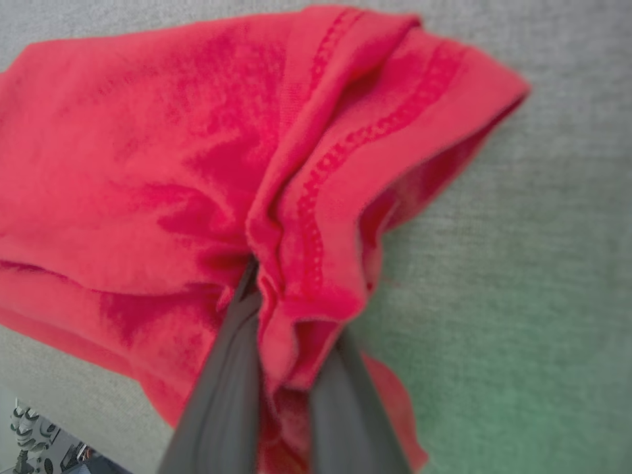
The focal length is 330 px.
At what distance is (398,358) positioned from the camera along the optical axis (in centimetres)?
8.9

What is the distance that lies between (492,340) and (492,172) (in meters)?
0.040

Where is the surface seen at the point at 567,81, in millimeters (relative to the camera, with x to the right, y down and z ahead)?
(56, -35, 76)

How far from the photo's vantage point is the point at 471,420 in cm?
8.4

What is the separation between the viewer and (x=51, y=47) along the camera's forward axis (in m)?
0.111

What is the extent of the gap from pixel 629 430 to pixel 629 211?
4.8 cm

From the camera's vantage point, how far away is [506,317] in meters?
0.080

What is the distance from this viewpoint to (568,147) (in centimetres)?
7.6

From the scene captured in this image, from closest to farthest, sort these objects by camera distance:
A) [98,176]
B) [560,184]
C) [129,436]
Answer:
[560,184] < [98,176] < [129,436]

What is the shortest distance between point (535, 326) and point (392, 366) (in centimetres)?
3.5

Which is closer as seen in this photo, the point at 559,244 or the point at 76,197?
the point at 559,244

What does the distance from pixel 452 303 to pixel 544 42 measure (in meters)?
0.064

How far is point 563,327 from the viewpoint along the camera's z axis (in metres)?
0.077

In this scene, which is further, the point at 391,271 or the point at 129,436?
the point at 129,436

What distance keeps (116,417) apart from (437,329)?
0.480ft

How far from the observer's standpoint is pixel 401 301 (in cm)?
8.8

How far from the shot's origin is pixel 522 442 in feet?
0.268

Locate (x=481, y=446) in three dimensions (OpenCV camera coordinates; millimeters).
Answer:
(42, 53, 85)

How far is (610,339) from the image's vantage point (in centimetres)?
7.5

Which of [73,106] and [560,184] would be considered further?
[73,106]

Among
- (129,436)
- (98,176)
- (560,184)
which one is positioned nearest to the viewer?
(560,184)

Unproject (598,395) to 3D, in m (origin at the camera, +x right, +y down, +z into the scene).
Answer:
(0.062, 0.035, 0.076)

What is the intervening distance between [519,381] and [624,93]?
0.222 ft
